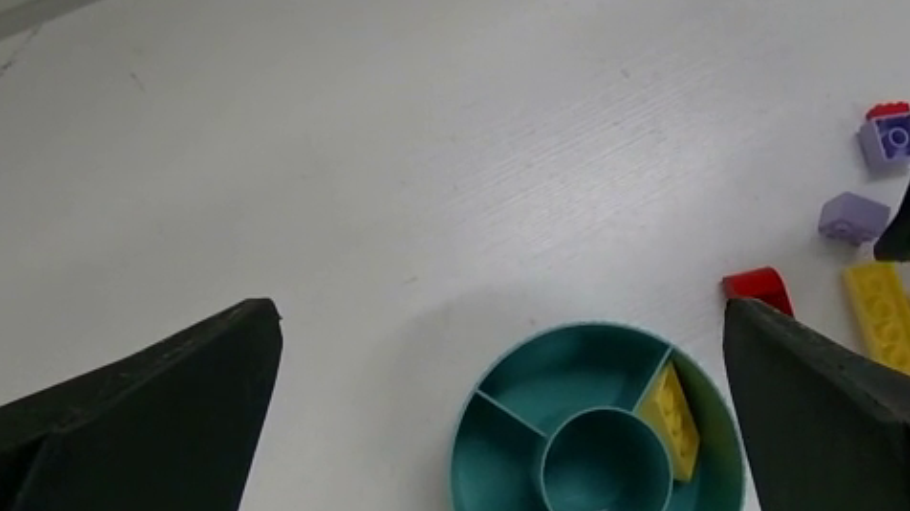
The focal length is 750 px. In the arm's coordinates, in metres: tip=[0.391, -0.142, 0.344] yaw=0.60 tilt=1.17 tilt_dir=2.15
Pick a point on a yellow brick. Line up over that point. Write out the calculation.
Yellow brick: pixel (673, 416)
Where the gripper would land: (487, 396)
Gap right in the image ~ 0.102 m
Gap up in the image ~ -0.009 m
Image right, in the arm's axes = (cos(yaw), sin(yaw)) = (cos(0.60), sin(0.60)) = (0.825, 0.565)
Image up, in the arm's axes = (-sin(yaw), cos(yaw)) = (-0.565, 0.825)
Move = gap right * image right + gap up * image up = 0.102 * (0.825, 0.565) + (-0.009) * (-0.565, 0.825) = (0.089, 0.050) m
New position = tip + move = (0.391, -0.142) + (0.089, 0.050) = (0.480, -0.092) m
Length of the move = sqrt(0.089**2 + 0.050**2) = 0.102 m
Lined up before moving (within 0.02 m)? 0.102 >= 0.02, so no
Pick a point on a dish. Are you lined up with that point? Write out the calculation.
Dish: pixel (457, 481)
Where the gripper would land: (487, 396)
Gap right in the image ~ -0.015 m
Gap up in the image ~ -0.042 m
Image right, in the arm's axes = (cos(yaw), sin(yaw)) = (cos(0.60), sin(0.60)) = (0.825, 0.565)
Image up, in the arm's axes = (-sin(yaw), cos(yaw)) = (-0.565, 0.825)
Move = gap right * image right + gap up * image up = -0.015 * (0.825, 0.565) + (-0.042) * (-0.565, 0.825) = (0.011, -0.043) m
New position = tip + move = (0.391, -0.142) + (0.011, -0.043) = (0.402, -0.185) m
Length of the move = sqrt(0.011**2 + (-0.043)**2) = 0.044 m
Lined up (within 0.02 m)? 0.044 >= 0.02, so no
